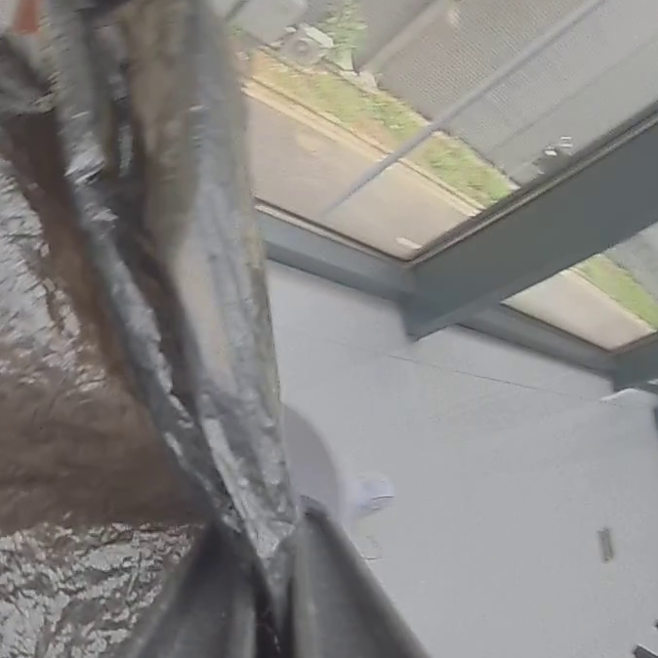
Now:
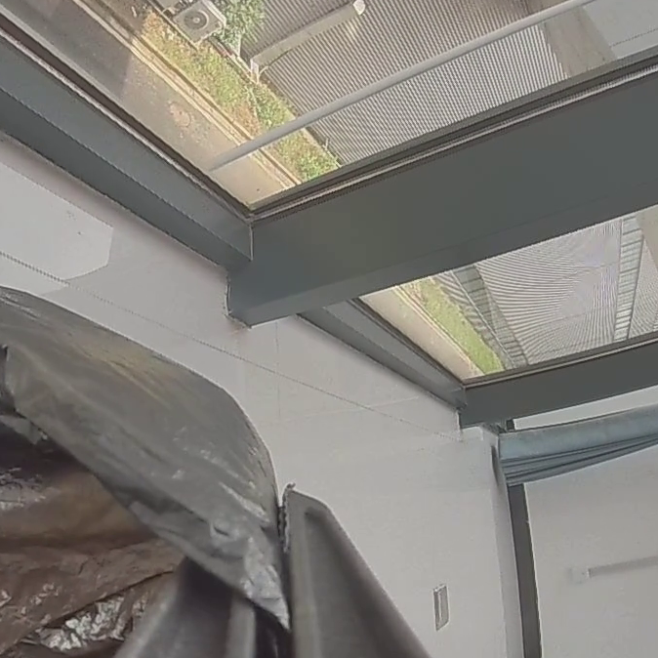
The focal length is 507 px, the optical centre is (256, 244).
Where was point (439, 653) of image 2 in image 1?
[604, 601]
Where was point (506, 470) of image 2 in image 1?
out of view
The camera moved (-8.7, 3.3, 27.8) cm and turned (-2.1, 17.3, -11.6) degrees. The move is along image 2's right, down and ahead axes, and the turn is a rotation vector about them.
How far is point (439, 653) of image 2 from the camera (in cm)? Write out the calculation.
In image 1: (604, 601)
Lens distortion: too large to triangulate
Estimated depth ≈ 115.5 cm
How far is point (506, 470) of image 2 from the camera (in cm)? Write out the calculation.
In image 1: out of view, so can't triangulate
Estimated depth ≈ 223.2 cm
